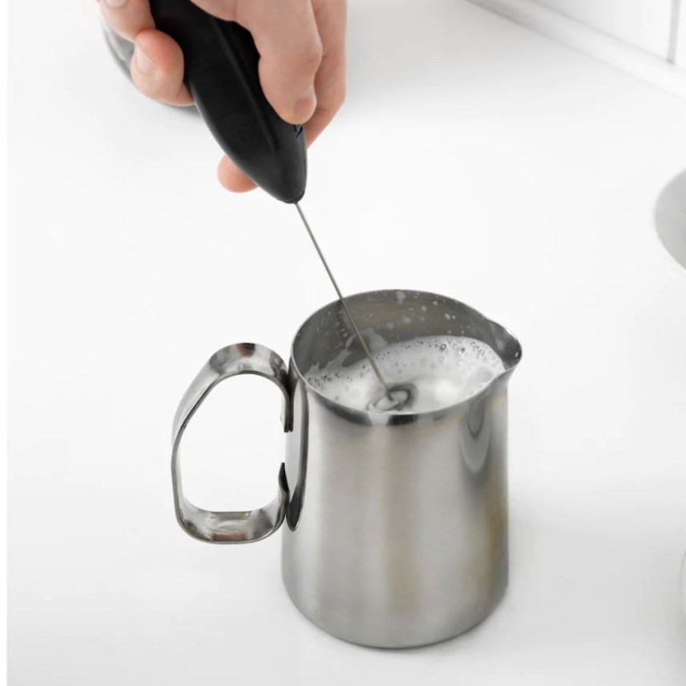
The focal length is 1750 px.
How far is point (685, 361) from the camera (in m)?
0.872
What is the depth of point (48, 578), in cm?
74.5
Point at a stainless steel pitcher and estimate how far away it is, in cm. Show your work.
Position in the image: (376, 482)
Opposite edges: (329, 304), (420, 644)
Size in pixels = √((420 - 329)² + (644 - 304)²) = 352 px
True size ≈ 13.8 cm
Distance from the camera = focal length × true size / size in pixels = 1750 × 13.8 / 352 = 68.6 cm
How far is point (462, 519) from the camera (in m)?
0.684
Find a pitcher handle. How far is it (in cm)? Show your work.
Position in the image: (183, 414)
Opposite edges: (223, 542), (241, 342)
Size in pixels = √((241 - 223)² + (542 - 342)²) = 201 px
True size ≈ 8.0 cm
Distance from the camera = focal length × true size / size in pixels = 1750 × 8.0 / 201 = 69.7 cm
